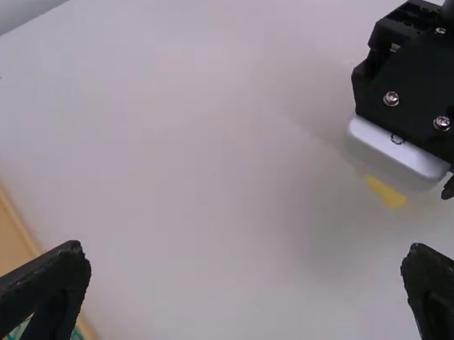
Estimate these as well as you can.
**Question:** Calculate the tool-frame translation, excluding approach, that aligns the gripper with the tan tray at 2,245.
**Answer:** 18.0 centimetres left and 10.3 centimetres down

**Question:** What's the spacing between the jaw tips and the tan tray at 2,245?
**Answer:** 23.6 centimetres

